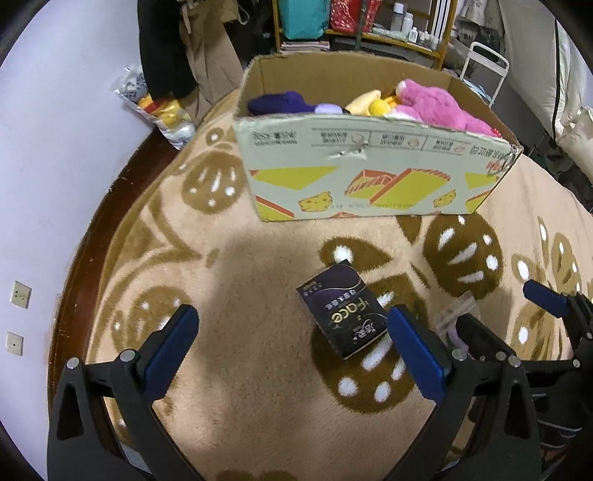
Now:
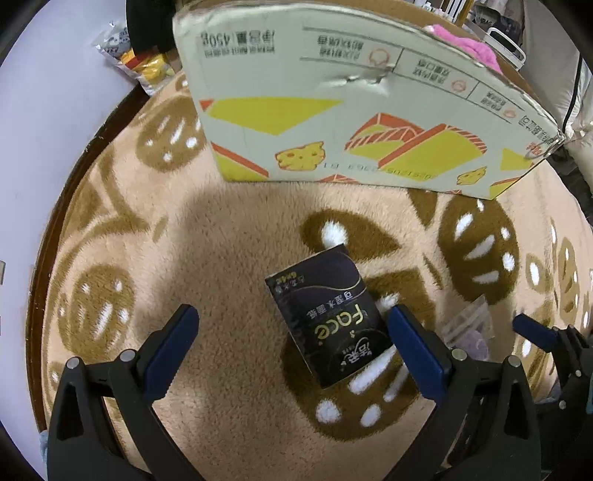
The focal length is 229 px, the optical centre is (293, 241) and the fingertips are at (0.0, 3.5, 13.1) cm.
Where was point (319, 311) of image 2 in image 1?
[334, 304]
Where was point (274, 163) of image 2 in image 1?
[298, 207]
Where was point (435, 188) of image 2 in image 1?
[418, 212]
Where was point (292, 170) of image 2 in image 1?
[310, 211]
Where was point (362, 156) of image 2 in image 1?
[357, 198]
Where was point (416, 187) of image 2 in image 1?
[403, 213]
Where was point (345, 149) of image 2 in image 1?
[345, 195]
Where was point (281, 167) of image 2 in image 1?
[303, 210]
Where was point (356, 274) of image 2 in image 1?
[357, 277]
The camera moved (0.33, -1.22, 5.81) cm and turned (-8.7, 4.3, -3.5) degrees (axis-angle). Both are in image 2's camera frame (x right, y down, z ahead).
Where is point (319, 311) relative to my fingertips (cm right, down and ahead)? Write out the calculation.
Match in image 1: (334, 304)
Lens distortion: small
Without the rotation = (334, 304) rotated by (8.7, -4.3, 3.5) degrees = (313, 269)
Parallax in y = 269 - 311 = -42 px
Pixels from centre = 269 - 241 = 28 px
Depth = (focal length * move down - pixels from centre * move ahead) / parallax = (229 * (-1.22) - 28 * 5.81) / (-42) = (-279.38 - 162.68) / (-42) = -442.06 / (-42) = 10.5 cm
Right of the camera: about 1.3 cm
Down from the camera: about 3.4 cm
From the fingertips = (right, down, depth) - fingertips = (1.3, 3.4, 10.5) - (0.0, 3.5, 13.1) = (1.3, -0.1, -2.6) cm
Between the fingers? yes
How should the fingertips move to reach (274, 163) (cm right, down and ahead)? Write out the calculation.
Match in image 1: (298, 207)
Lens distortion: small
Without the rotation = (298, 207) rotated by (8.7, -4.3, 3.5) degrees = (284, 170)
Parallax in x = 284 - 274 = 10 px
Pixels from centre = 284 - 293 = -9 px
Depth = (focal length * move right - pixels from centre * move ahead) / parallax = (229 * 0.33 - (-9) * 5.81) / 10 = (75.57 - (-52.29)) / 10 = 127.86 / 10 = 12.8 cm
Right of the camera = (x - centre x) * depth / focal length = (274 - 293) * 12.8 / 229 = -1.1 cm
Down from the camera = (y - centre y) * depth / focal length = (163 - 241) * 12.8 / 229 = -4.4 cm
From the fingertips = (right, down, depth) - fingertips = (-1.1, -4.4, 12.8) - (0.0, 3.5, 13.1) = (-1.1, -7.9, -0.3) cm
Between the fingers? no
